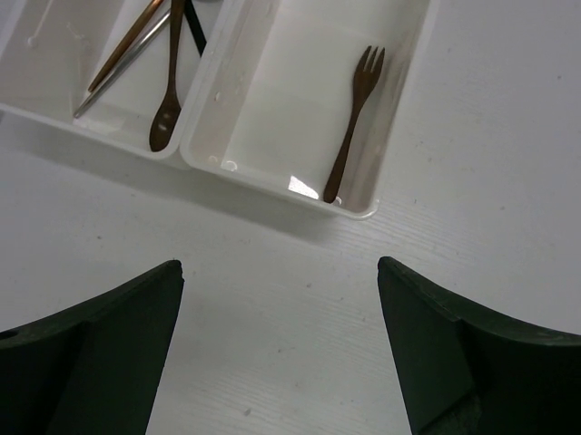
- Operator check: the brown fork located at column 368, row 72 left or right of TCP?
- right
- How far must the arm move sideways so the gripper is aligned with the copper spoon located at column 168, row 113? (Unit: m)
- left: 0.105 meters
